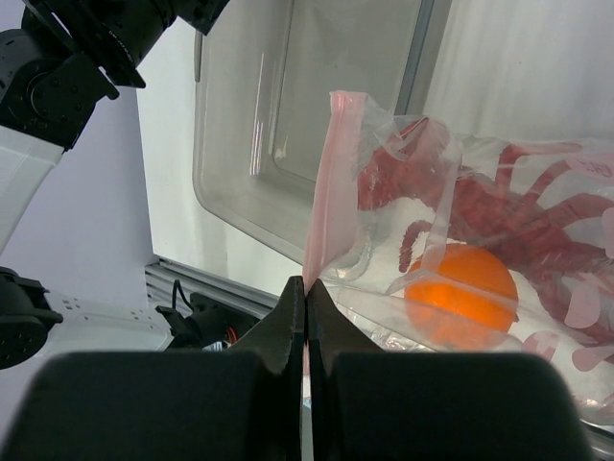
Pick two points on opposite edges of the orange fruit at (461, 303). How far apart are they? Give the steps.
Actual span ≈ 7.4 cm
Opposite edges: (428, 338), (501, 263)
Apparent span = sqrt((501 - 428)^2 + (338 - 263)^2) = 105 px
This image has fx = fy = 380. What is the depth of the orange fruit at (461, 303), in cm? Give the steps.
Distance from the camera = focal length * actual span / apparent span = 380 * 7.4 / 105 = 26.8 cm
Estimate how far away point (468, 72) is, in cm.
35.6
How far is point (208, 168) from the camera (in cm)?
53.3
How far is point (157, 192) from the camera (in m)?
0.790
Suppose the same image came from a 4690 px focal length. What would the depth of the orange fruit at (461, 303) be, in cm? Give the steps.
Distance from the camera = focal length * actual span / apparent span = 4690 * 7.4 / 105 = 330.5 cm
